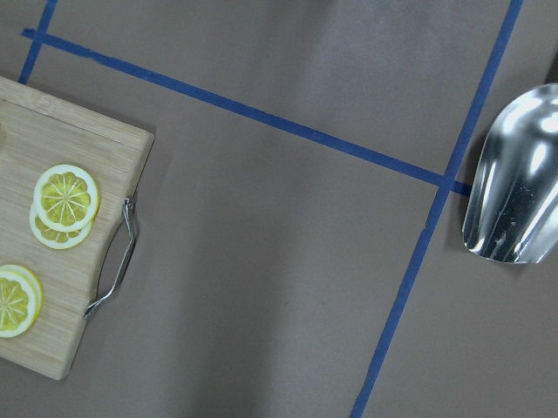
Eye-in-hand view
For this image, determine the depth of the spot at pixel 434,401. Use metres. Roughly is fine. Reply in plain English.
The distance between the lens and the spot at pixel 434,401 is 0.35 m.

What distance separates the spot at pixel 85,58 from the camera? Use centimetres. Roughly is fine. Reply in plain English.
In camera coordinates, the spot at pixel 85,58 has a depth of 37 cm.

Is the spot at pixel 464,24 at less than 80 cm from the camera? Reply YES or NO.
YES

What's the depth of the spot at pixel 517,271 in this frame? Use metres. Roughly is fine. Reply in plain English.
The estimated depth of the spot at pixel 517,271 from the camera is 0.35 m.

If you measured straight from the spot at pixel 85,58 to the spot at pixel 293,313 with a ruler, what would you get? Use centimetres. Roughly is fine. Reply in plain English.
The distance of the spot at pixel 85,58 from the spot at pixel 293,313 is about 30 cm.

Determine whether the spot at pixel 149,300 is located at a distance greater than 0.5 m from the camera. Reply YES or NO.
NO

